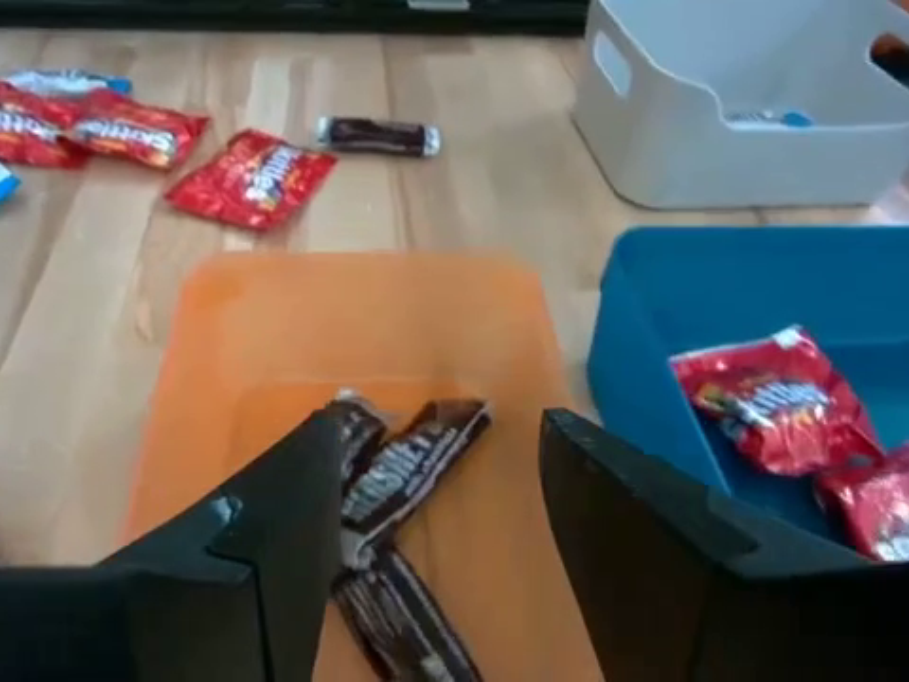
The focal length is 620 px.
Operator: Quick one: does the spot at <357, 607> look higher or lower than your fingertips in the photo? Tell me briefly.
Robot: The spot at <357, 607> is lower in the photo.
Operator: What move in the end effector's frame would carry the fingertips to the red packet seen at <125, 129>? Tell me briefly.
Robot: It's 177 millimeters left, 43 millimeters up and 294 millimeters forward.
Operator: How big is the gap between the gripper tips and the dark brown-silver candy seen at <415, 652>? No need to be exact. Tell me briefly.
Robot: It measures 109 millimeters.
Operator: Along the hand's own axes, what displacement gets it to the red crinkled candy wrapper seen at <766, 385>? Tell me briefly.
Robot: Go 142 millimeters right, 53 millimeters down and 138 millimeters forward.
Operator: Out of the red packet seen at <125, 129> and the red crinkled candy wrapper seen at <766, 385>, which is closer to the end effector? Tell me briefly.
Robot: The nearer one: the red crinkled candy wrapper.
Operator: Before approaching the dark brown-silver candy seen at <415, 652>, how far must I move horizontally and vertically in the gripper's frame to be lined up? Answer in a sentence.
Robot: It's 6 millimeters left and 99 millimeters down in the gripper's frame.
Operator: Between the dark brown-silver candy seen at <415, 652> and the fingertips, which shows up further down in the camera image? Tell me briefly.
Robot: In the camera image, the dark brown-silver candy seen at <415, 652> appears further down.
